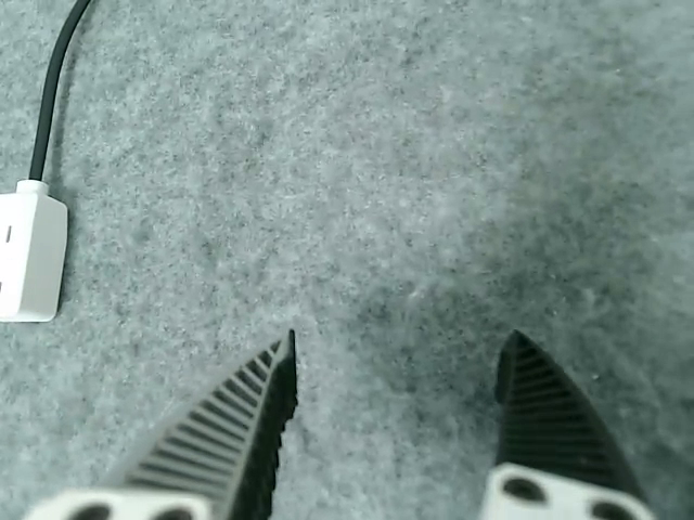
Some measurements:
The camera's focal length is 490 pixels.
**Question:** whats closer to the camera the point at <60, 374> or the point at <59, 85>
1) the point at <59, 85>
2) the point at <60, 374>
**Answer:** 2

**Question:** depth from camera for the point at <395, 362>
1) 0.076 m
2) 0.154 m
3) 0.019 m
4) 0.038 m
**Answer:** 2

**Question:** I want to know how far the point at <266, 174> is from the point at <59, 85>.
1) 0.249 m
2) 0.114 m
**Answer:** 2

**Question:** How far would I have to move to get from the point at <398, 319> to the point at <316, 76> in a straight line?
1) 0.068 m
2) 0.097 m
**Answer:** 2

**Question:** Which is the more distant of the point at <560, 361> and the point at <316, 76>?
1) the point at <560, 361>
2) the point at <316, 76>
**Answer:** 2

